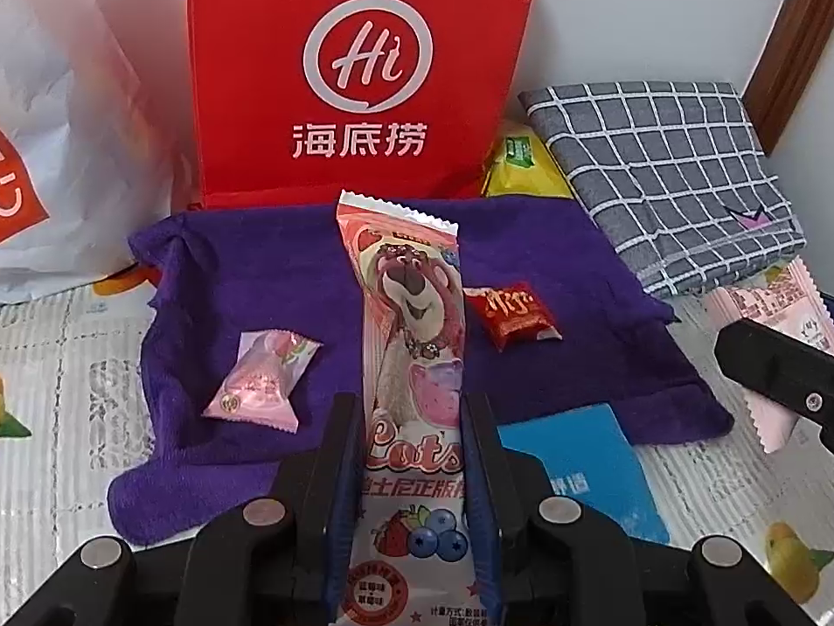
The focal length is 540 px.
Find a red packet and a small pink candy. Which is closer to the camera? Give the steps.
Red packet: at (512, 315), depth ≈ 35.6 cm
Small pink candy: at (261, 381), depth ≈ 28.7 cm
Depths: 28.7 < 35.6
Closer: small pink candy
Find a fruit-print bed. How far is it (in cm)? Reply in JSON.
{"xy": [7, 504], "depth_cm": 21.9}
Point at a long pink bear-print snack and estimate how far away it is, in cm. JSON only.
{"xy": [412, 364], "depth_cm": 11.3}
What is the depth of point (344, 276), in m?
0.39
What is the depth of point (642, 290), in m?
0.38
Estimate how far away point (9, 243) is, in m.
0.28
